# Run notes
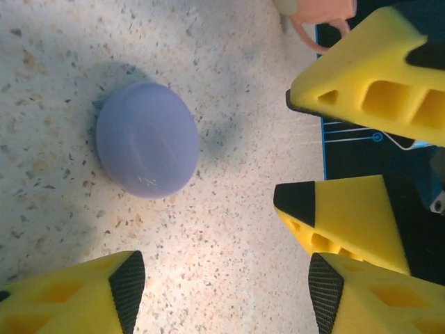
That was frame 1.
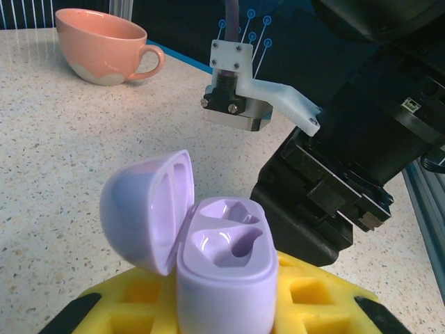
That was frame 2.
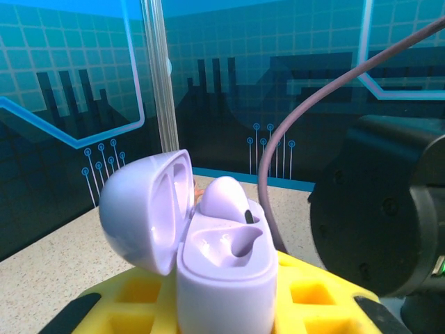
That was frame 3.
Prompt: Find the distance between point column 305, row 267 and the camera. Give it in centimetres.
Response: 7.3 centimeters

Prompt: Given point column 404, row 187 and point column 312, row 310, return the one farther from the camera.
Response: Point column 404, row 187

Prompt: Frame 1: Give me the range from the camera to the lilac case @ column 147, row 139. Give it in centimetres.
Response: 10.3 centimeters

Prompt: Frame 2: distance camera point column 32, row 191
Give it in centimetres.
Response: 22.2 centimeters

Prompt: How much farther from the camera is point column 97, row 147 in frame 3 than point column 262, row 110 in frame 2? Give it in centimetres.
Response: 44.9 centimeters

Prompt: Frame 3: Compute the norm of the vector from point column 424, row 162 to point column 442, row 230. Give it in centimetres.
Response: 2.2 centimeters

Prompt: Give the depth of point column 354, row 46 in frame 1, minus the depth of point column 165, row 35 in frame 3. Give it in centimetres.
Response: -63.8 centimeters

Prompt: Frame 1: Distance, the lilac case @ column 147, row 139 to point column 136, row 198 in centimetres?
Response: 3.2 centimeters

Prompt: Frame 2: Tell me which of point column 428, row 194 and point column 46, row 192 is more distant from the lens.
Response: Point column 428, row 194

